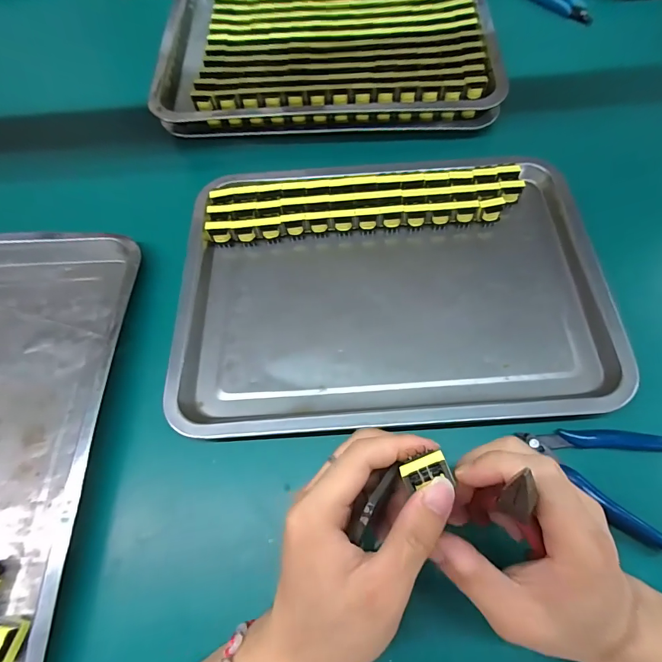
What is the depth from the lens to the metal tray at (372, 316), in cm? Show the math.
Opposite edges: (163, 387), (635, 357)
Physical size parallel to the image plane ~ 44.3 cm
Size in pixels = sqrt((635 - 163)**2 + (387 - 357)**2) = 473 px
Focal length ~ 390 px
Distance from the camera = focal length * physical size / size in pixels = 390 * 44.3 / 473 = 36.5 cm
